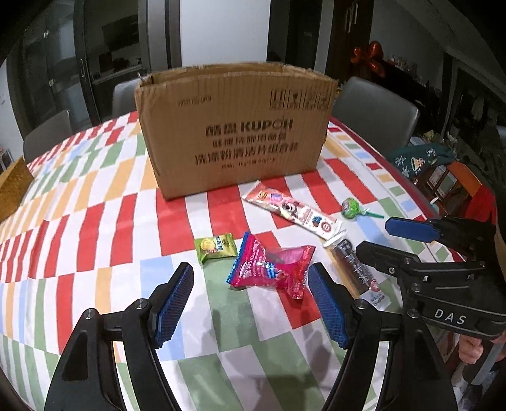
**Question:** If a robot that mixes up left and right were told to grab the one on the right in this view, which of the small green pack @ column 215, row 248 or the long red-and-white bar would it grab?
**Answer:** The small green pack

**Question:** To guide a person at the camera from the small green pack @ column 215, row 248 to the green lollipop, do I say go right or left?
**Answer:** Right

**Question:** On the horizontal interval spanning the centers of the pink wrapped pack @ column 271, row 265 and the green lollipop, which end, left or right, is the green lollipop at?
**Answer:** Right

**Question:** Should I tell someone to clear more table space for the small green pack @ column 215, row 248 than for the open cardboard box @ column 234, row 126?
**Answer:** No

